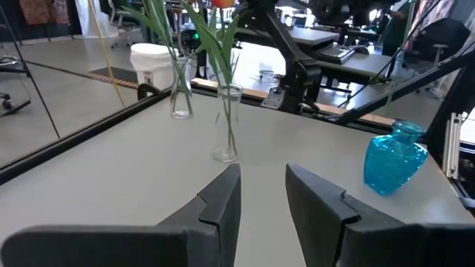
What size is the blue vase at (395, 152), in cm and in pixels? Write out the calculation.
Real span ≈ 13.0 cm
Opposite edges: (368, 185), (418, 126)
Apparent span = √((418 − 368)² + (185 − 126)²) = 77 px
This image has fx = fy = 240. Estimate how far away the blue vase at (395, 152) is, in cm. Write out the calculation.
Distance from the camera = focal length × real span ÷ apparent span = 240 × 13.0 ÷ 77 = 40.5 cm
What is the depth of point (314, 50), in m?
1.143
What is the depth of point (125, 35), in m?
5.263
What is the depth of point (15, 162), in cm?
38.5
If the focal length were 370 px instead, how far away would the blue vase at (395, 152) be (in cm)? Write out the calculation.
Distance from the camera = focal length × real span ÷ apparent span = 370 × 13.0 ÷ 77 = 62.5 cm
